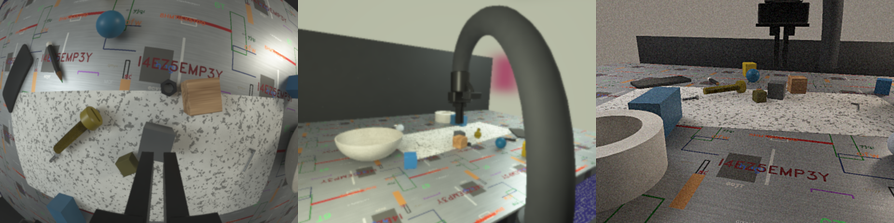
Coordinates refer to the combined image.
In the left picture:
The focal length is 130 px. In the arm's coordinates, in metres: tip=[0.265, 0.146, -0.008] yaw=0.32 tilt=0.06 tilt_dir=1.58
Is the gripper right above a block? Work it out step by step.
Block: at (156, 140)
Spot straight below the gripper: (158, 147)
Error right in the picture: about -0.002 m
Error up in the picture: about 0.008 m
Picture right, in the arm's axes = (cos(yaw), sin(yaw)) = (cos(0.32), sin(0.32)) = (0.949, 0.315)
Picture up, in the arm's axes = (-sin(yaw), cos(yaw)) = (-0.315, 0.949)
Move = error right * picture right + error up * picture up = -0.002 * (0.949, 0.315) + 0.008 * (-0.315, 0.949) = (-0.004, 0.007) m
Target = tip + move = (0.265, 0.146) + (-0.004, 0.007) = (0.261, 0.153) m
Length of the move = sqrt((-0.004)^2 + 0.007^2) = 0.008 m
Lined up (within 0.02 m)? 0.008 < 0.02, so yes
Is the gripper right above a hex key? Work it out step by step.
Hex key: at (250, 158)
Spot straight below the gripper: (158, 147)
Error right in the picture: about 0.159 m
Error up in the picture: about -0.044 m
Picture right, in the arm's axes = (cos(yaw), sin(yaw)) = (cos(0.32), sin(0.32)) = (0.949, 0.315)
Picture up, in the arm's axes = (-sin(yaw), cos(yaw)) = (-0.315, 0.949)
Move = error right * picture right + error up * picture up = 0.159 * (0.949, 0.315) + (-0.044) * (-0.315, 0.949) = (0.165, 0.008) m
Target = tip + move = (0.265, 0.146) + (0.165, 0.008) = (0.430, 0.154) m
Length of the move = sqrt(0.165^2 + 0.008^2) = 0.165 m
Lined up (within 0.02 m)? 0.165 >= 0.02, so no
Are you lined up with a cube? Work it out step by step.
Cube: at (127, 164)
Spot straight below the gripper: (158, 147)
Error right in the picture: about -0.039 m
Error up in the picture: about -0.030 m
Picture right, in the arm's axes = (cos(yaw), sin(yaw)) = (cos(0.32), sin(0.32)) = (0.949, 0.315)
Picture up, in the arm's axes = (-sin(yaw), cos(yaw)) = (-0.315, 0.949)
Move = error right * picture right + error up * picture up = -0.039 * (0.949, 0.315) + (-0.030) * (-0.315, 0.949) = (-0.028, -0.041) m
Target = tip + move = (0.265, 0.146) + (-0.028, -0.041) = (0.237, 0.105) m
Length of the move = sqrt((-0.028)^2 + (-0.041)^2) = 0.050 m
Lined up (within 0.02 m)? 0.050 >= 0.02, so no
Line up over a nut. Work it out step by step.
Nut: at (172, 83)
Spot straight below the gripper: (158, 147)
Error right in the picture: about 0.017 m
Error up in the picture: about 0.070 m
Picture right, in the arm's axes = (cos(yaw), sin(yaw)) = (cos(0.32), sin(0.32)) = (0.949, 0.315)
Picture up, in the arm's axes = (-sin(yaw), cos(yaw)) = (-0.315, 0.949)
Move = error right * picture right + error up * picture up = 0.017 * (0.949, 0.315) + 0.070 * (-0.315, 0.949) = (-0.006, 0.072) m
Target = tip + move = (0.265, 0.146) + (-0.006, 0.072) = (0.259, 0.218) m
Length of the move = sqrt((-0.006)^2 + 0.072^2) = 0.072 m
Lined up before the move (within 0.02 m)? 0.072 >= 0.02, so no
